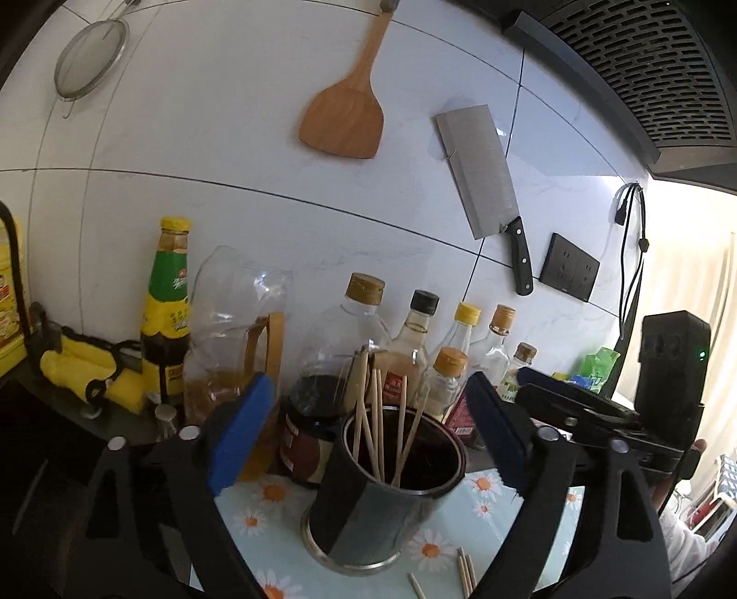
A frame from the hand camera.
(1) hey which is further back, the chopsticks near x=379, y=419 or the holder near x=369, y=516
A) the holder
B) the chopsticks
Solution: B)
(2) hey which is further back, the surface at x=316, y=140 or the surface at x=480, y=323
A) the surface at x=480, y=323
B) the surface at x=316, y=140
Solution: A)
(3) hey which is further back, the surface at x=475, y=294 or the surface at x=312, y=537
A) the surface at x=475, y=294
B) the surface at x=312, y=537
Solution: A)
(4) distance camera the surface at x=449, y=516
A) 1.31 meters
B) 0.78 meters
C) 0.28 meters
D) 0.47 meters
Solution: C)
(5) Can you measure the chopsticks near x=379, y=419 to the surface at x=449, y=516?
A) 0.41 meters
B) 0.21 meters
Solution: B)
